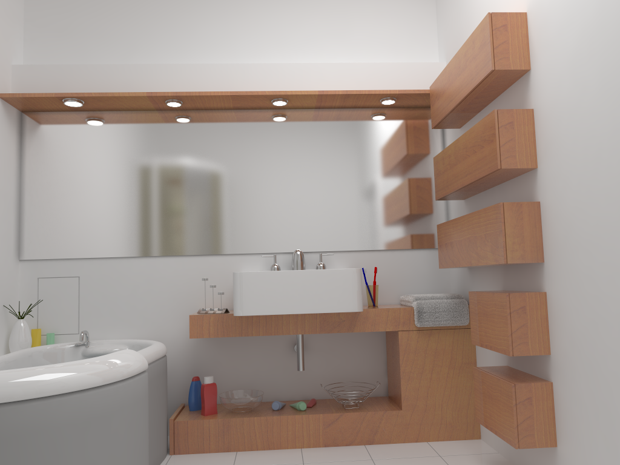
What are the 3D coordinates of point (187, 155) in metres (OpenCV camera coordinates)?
(-0.74, -0.47, 3.25)

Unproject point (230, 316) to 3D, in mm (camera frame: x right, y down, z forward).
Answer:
(-417, 443, 2833)

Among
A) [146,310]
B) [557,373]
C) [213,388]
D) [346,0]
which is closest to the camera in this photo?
[557,373]

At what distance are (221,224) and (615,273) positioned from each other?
2148 millimetres

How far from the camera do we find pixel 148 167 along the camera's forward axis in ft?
10.6

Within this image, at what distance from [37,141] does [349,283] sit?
2055mm

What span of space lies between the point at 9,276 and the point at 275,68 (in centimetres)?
193

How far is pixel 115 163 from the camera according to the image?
3219 mm

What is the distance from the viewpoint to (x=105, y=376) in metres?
1.60

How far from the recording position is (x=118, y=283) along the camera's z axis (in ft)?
10.4

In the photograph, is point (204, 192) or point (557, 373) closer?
point (557, 373)

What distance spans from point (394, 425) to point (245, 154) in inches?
69.6

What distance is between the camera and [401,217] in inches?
130

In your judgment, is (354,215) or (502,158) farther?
(354,215)

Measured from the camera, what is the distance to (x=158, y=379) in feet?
8.63

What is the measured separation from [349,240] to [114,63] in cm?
179

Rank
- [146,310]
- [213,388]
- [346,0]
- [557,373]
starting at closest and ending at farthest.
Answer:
[557,373], [213,388], [146,310], [346,0]

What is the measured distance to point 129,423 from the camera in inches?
66.5

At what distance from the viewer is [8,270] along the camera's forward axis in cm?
300

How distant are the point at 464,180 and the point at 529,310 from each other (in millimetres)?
721

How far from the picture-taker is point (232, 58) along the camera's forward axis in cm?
333

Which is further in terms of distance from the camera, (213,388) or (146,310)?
(146,310)

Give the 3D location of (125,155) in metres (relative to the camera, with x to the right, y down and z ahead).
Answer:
(-1.11, -0.46, 3.23)
